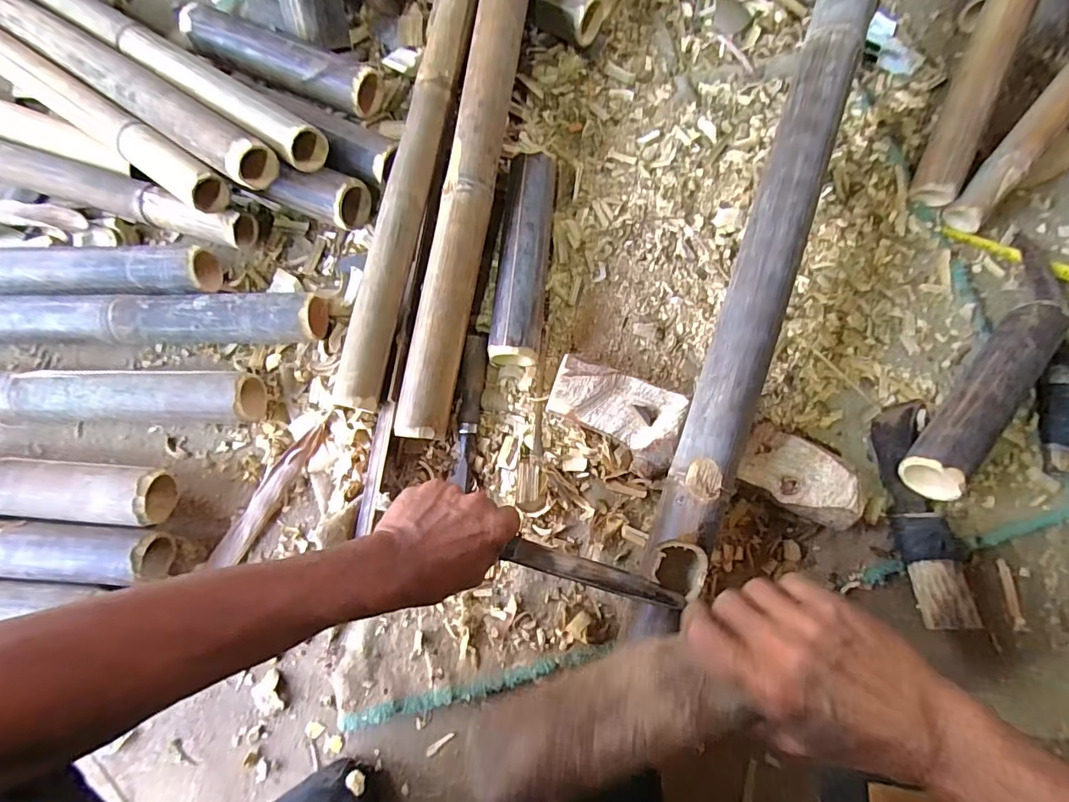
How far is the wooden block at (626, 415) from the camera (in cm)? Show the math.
Edges: (549, 393), (677, 442)
True size ≈ 14.8 cm
Size in pixels = √((677 − 549)² + (442 − 393)²) = 137 px
Focal length ≈ 490 px
Depth = focal length × true size / size in pixels = 490 × 14.8 / 137 = 52.9 cm
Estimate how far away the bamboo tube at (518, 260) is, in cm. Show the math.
Edges: (537, 153), (511, 364)
True size ≈ 24.7 cm
Size in pixels = √((537 − 511)² + (364 − 153)²) = 213 px
Depth = focal length × true size / size in pixels = 490 × 24.7 / 213 = 56.8 cm
